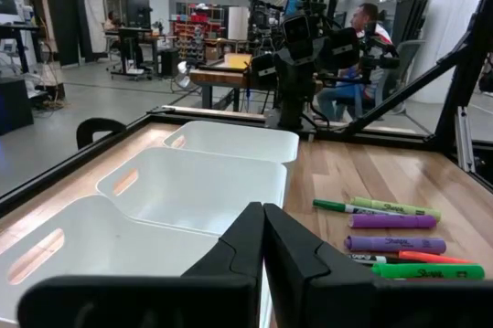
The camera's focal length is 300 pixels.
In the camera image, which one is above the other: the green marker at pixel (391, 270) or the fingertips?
the fingertips

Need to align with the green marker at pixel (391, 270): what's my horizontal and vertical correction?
150 millimetres to the right, then 156 millimetres down

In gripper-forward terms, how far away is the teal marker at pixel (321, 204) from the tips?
298 millimetres

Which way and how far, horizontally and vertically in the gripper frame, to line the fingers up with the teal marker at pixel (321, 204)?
109 millimetres to the right, then 147 millimetres down

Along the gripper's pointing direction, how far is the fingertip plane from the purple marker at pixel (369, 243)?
205 millimetres

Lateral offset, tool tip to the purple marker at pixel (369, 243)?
144 millimetres to the right

